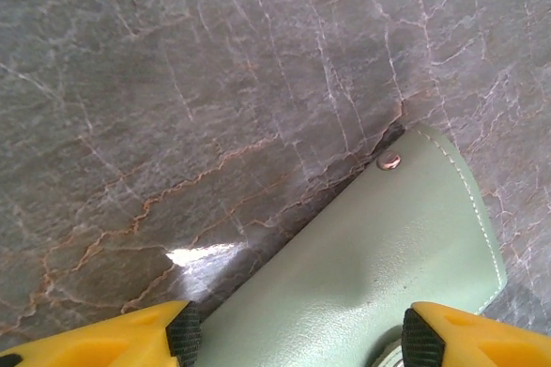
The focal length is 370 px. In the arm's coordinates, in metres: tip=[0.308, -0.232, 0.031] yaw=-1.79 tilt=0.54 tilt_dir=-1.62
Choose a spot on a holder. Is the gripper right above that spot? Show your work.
Holder: at (357, 275)
Going straight down, the gripper lands at: (295, 311)
Offset right in the picture ≈ 0.018 m
Offset up in the picture ≈ 0.006 m
Picture right, in the arm's axes = (cos(yaw), sin(yaw)) = (cos(-1.79), sin(-1.79)) = (-0.217, -0.976)
Picture up, in the arm's axes = (-sin(yaw), cos(yaw)) = (0.976, -0.217)
Move = offset right · picture right + offset up · picture up = 0.018 · (-0.217, -0.976) + 0.006 · (0.976, -0.217) = (0.002, -0.019) m
Goal = tip + move = (0.308, -0.232) + (0.002, -0.019) = (0.310, -0.251) m
Distance to move = √(0.002² + (-0.019)²) = 0.019 m
Lined up (within 0.02 m)? 0.019 < 0.02, so yes
